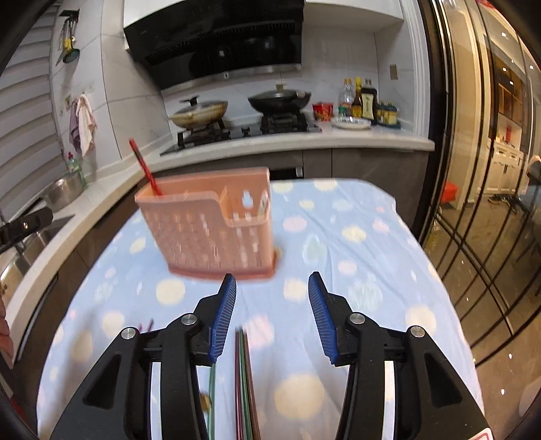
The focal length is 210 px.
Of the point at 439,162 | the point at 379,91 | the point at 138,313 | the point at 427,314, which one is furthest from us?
the point at 379,91

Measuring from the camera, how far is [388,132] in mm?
826

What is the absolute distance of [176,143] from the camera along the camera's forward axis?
3.587ft

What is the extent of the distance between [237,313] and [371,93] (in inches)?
45.47

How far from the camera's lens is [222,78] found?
100.5cm

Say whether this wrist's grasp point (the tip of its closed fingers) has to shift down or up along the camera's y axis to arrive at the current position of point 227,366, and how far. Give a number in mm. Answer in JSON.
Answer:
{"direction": "down", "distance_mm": 122}

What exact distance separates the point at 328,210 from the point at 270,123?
73.0 cm

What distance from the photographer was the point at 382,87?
3.289ft

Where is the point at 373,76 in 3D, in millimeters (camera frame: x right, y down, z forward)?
(675, -1001, 998)

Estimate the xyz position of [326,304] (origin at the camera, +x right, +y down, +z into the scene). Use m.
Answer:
(0.025, 0.035, 0.089)

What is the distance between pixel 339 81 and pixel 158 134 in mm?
1193

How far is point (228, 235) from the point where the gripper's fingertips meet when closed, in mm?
142

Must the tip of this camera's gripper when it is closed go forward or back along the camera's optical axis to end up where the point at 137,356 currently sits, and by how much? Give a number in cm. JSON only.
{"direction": "back", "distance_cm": 7.5}

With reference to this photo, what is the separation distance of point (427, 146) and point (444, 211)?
35.6 centimetres

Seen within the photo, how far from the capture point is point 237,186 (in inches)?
11.05

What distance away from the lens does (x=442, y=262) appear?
84.2 centimetres

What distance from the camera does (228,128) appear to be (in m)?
1.147

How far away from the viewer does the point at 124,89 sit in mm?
686

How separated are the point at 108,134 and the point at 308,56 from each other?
1.195 meters

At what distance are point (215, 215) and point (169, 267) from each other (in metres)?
0.159

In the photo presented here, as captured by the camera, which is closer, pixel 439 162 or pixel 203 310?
pixel 203 310

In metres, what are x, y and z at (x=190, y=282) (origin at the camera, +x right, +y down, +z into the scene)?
(-0.129, 0.086, 0.308)

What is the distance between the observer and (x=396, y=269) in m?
0.285

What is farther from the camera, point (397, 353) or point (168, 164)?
point (168, 164)

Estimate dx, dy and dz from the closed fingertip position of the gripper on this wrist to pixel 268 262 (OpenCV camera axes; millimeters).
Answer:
(-5, 13, 163)

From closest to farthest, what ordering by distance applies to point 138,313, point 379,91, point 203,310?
1. point 203,310
2. point 138,313
3. point 379,91

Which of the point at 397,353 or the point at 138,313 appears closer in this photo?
the point at 397,353
